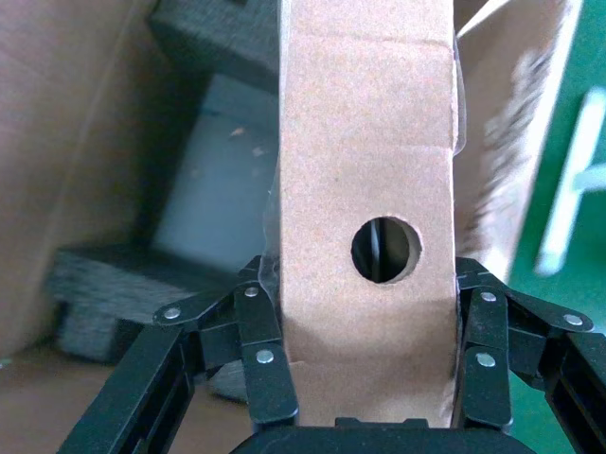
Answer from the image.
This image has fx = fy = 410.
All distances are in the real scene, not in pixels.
How far is pixel (216,72) to pixel (115,53)? I get 4.5 in.
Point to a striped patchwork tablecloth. I can't find the striped patchwork tablecloth in this picture.
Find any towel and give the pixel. The camera can't see the towel from here.
Relative to the camera, is pixel (14,220) farther off than pixel (214,308)? yes
At which pixel can you see a cardboard box, and how far away, in inches? (366,142), 4.6 in
